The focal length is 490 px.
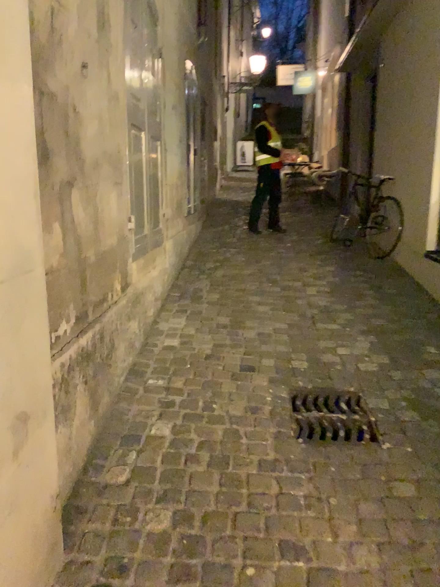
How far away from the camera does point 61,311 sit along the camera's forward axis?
5.82 ft

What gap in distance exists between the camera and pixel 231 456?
2025 millimetres

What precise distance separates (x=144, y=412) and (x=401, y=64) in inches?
167

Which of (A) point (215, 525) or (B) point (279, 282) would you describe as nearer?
(A) point (215, 525)

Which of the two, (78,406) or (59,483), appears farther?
(78,406)

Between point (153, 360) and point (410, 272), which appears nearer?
point (153, 360)

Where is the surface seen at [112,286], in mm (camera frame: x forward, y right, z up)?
(2461, -540, 2)

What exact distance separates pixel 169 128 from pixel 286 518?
3.54m

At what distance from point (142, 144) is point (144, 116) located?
0.65 ft

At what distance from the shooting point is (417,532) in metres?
1.64

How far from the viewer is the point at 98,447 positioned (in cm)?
204

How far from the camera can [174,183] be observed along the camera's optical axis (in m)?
4.79

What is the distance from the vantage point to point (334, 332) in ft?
11.0

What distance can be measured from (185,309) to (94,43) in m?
2.03

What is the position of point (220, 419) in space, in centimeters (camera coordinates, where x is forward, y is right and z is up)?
(229, 0, -62)

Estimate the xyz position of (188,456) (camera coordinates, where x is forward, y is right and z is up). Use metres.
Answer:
(2.01, -0.13, -0.70)

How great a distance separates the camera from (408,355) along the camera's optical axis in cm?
295

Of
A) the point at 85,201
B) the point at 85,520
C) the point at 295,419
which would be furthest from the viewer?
the point at 295,419

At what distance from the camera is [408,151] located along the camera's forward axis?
14.7ft

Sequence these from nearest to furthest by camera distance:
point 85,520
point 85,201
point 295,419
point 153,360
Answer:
1. point 85,520
2. point 85,201
3. point 295,419
4. point 153,360

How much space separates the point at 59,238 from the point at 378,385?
72.1 inches

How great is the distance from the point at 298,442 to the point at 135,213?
5.19ft

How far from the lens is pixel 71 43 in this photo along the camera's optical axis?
181cm
